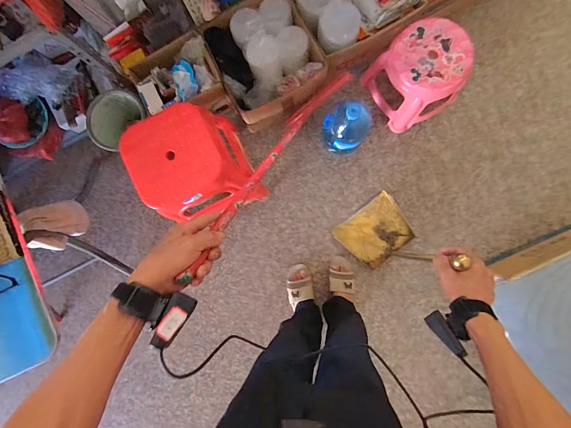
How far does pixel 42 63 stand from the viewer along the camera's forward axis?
3.768 feet

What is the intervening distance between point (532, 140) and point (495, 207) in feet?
0.973

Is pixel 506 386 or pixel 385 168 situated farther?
pixel 385 168

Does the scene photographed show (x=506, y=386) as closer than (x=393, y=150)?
Yes

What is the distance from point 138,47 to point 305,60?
626 millimetres

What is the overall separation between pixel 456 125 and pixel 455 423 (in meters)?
1.172

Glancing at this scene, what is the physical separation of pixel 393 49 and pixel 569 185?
0.856m

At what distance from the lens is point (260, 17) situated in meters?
1.029

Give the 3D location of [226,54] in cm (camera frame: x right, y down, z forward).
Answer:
(-22.9, -61.1, 114.4)

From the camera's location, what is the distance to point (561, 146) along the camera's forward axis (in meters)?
1.250

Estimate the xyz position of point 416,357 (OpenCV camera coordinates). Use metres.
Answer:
(0.500, 0.553, 1.240)

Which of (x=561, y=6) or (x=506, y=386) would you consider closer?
(x=506, y=386)

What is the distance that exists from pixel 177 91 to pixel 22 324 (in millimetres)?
786

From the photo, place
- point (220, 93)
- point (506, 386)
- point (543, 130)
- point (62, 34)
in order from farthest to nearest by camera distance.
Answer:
point (543, 130) > point (220, 93) > point (62, 34) > point (506, 386)

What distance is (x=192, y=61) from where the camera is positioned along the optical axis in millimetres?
1015

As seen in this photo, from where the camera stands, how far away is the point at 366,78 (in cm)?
120.9

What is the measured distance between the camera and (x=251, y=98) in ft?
3.940

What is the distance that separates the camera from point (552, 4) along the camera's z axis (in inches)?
50.06

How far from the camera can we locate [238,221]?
1.261 meters

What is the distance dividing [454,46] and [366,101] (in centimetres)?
35.1

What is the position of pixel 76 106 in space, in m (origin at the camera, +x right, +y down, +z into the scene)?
(-0.858, -0.442, 1.202)

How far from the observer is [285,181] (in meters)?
1.301

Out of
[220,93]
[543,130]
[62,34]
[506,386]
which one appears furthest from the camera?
[543,130]
